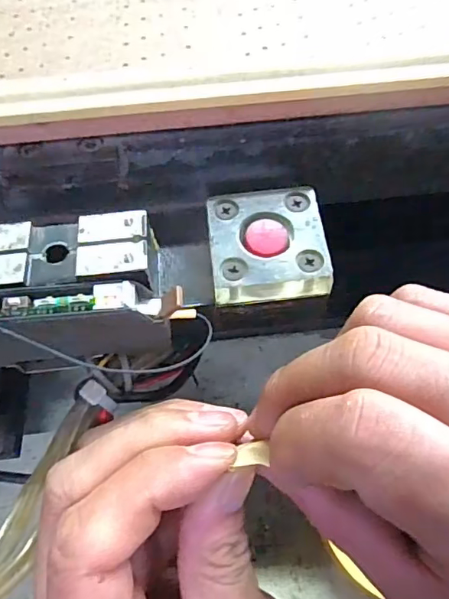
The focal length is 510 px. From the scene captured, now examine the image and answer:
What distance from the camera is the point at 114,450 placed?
0.482 ft

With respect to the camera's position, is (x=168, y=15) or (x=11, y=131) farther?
(x=168, y=15)

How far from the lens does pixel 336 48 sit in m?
0.181

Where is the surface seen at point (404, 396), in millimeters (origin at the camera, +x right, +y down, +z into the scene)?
(42, 23, 119)

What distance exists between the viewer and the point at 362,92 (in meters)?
0.177

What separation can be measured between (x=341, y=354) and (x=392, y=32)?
0.427 feet

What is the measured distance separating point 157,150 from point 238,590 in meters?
0.144

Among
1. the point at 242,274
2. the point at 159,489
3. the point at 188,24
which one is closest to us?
the point at 159,489

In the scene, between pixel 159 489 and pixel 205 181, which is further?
pixel 205 181

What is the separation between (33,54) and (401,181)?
14.7cm

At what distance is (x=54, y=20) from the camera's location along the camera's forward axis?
19.8 cm

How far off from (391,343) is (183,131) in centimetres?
10.6

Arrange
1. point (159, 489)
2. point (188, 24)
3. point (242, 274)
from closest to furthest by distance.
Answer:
1. point (159, 489)
2. point (242, 274)
3. point (188, 24)

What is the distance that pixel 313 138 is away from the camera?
181 millimetres

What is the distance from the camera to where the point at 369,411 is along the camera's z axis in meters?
0.109

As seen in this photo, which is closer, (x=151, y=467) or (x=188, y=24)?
(x=151, y=467)

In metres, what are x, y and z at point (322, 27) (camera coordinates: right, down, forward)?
(0.037, -0.102, 0.189)

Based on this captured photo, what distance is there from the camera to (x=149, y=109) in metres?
0.177

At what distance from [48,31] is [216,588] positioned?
201 millimetres

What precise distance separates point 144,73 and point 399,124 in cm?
9.2

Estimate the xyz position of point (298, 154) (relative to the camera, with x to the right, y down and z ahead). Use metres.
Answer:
(0.027, -0.053, 0.185)

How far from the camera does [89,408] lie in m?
0.180

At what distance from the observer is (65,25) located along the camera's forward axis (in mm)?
196
